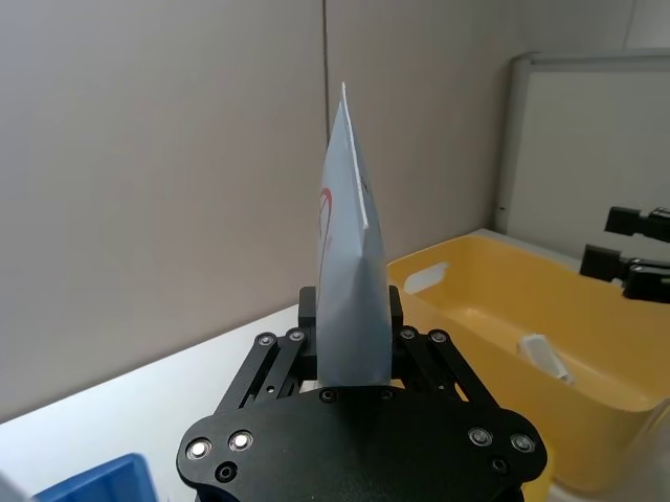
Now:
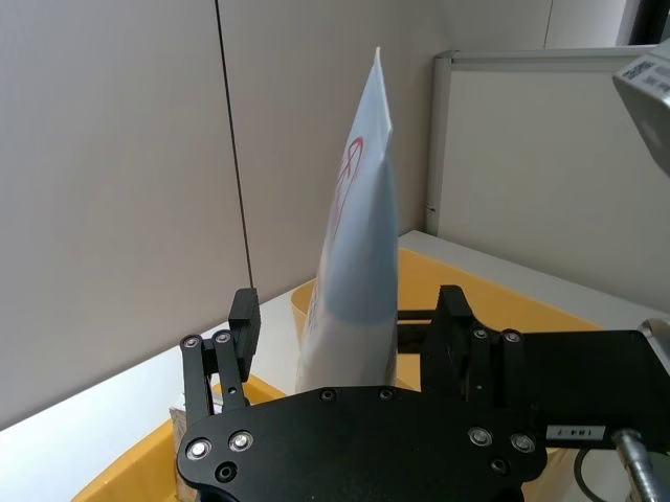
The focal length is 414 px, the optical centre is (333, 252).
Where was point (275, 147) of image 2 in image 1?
[362, 140]
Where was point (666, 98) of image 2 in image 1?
out of view
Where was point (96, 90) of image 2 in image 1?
[224, 83]
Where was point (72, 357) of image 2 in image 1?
[183, 317]
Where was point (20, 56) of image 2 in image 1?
[172, 55]
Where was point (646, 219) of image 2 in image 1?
out of view
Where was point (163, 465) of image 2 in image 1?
hidden
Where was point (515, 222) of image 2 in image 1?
[590, 221]
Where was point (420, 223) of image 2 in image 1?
[488, 221]
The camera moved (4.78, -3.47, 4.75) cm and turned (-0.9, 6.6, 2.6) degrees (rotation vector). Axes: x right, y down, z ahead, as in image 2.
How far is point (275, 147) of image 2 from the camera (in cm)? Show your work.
In image 1: (362, 140)
Lens distortion: small
With the camera's turn undone = (362, 140) rotated by (0.9, -6.6, -2.6) degrees = (309, 133)
Shift in x = 309 − 275 = 34 px
Pixels from centre = 309 − 333 = -24 px
Depth = (focal length × move right − pixels from centre × move ahead) ÷ shift = (414 × 4.78 − (-24) × 4.75) ÷ 34 = (1978.92 − (-114)) ÷ 34 = 2092.92 ÷ 34 = 61.6 cm
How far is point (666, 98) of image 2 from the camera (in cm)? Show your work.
In image 1: out of view, so can't triangulate
Depth by eye ≈ 10.9 cm
